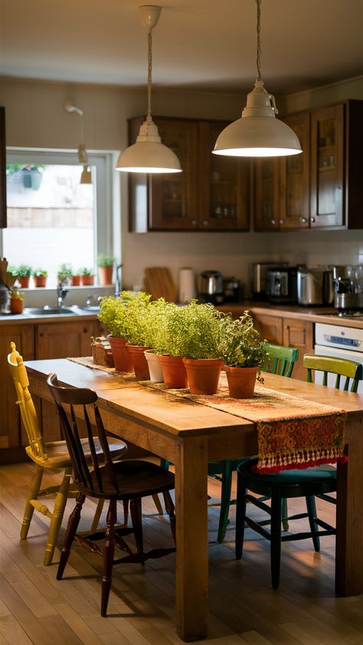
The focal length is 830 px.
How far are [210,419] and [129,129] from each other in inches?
154

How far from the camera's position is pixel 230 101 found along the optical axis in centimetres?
670

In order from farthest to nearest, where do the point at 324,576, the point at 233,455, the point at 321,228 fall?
the point at 321,228 > the point at 324,576 > the point at 233,455

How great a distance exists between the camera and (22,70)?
18.7 feet

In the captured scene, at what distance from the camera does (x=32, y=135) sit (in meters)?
6.12

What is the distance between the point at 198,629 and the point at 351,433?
3.02 ft

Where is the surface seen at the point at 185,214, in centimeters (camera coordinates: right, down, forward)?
(3, -84, 638)

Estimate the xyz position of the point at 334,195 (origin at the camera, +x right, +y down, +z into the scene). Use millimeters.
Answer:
(1067, -885, 5781)

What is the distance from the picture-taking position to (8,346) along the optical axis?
5.56 metres

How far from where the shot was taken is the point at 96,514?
399cm

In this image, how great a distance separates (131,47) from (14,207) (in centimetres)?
179

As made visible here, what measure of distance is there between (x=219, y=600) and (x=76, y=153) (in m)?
4.07

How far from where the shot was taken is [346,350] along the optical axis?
5344 millimetres

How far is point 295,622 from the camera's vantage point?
123 inches

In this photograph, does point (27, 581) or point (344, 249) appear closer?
point (27, 581)

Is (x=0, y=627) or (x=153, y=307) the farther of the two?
(x=153, y=307)

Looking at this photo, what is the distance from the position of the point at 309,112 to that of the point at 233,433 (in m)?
3.60

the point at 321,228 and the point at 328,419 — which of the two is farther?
the point at 321,228

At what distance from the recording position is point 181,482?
2.91 metres

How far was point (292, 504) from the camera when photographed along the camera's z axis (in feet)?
14.8

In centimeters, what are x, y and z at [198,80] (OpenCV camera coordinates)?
(13, -178, 609)

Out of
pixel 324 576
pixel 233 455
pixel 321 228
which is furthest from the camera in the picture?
pixel 321 228

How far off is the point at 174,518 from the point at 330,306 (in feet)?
9.74
